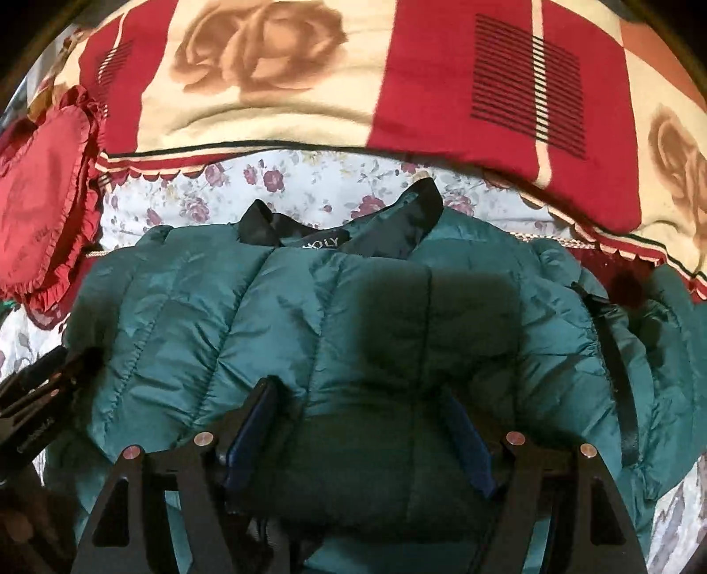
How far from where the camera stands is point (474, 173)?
0.189 m

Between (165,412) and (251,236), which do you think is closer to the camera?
(165,412)

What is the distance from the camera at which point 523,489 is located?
0.049 m

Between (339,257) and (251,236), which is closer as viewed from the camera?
(339,257)

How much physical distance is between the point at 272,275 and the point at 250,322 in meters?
0.029

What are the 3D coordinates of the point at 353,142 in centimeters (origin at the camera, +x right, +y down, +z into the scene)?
(-0.2, -13.3, 18.2)

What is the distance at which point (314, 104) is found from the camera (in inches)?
6.64

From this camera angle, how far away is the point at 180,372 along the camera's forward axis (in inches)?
3.96

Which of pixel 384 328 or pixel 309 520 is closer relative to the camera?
pixel 309 520

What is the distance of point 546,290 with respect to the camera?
118 millimetres

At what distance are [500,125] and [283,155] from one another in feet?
0.610

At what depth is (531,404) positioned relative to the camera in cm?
9.2

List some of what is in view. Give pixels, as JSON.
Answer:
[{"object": "dark zipper strip", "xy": [614, 361]}]

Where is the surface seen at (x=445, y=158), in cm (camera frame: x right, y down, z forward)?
(6.9, -12.0, 17.8)

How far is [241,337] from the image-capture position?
114 millimetres

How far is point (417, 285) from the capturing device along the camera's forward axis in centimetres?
12.6

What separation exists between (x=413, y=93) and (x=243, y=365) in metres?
0.222

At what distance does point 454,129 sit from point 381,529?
0.244 m
